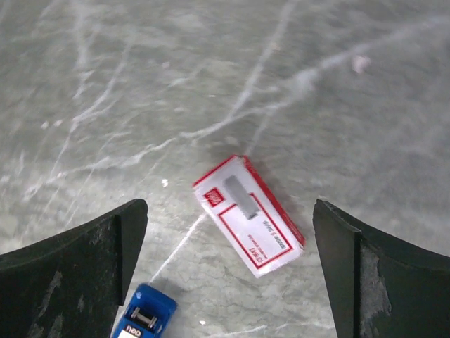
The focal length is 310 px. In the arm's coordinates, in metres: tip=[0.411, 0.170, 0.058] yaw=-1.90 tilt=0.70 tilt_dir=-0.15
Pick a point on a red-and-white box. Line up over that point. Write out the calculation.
Red-and-white box: pixel (242, 207)
Where the gripper would land: (241, 187)
Offset right in the image ≈ 0.001 m
Offset up in the image ≈ -0.012 m
Image right, in the arm's axes = (cos(yaw), sin(yaw)) = (cos(-1.90), sin(-1.90)) = (-0.323, -0.946)
Image up, in the arm's axes = (-sin(yaw), cos(yaw)) = (0.946, -0.323)
Move = offset right · image right + offset up · image up = 0.001 · (-0.323, -0.946) + (-0.012) · (0.946, -0.323) = (-0.012, 0.003) m
New position = tip + move = (0.411, 0.170) + (-0.012, 0.003) = (0.399, 0.173) m
Distance to move = √((-0.012)² + 0.003²) = 0.012 m
Lined up already (within 0.02 m)? 0.012 < 0.02, so yes
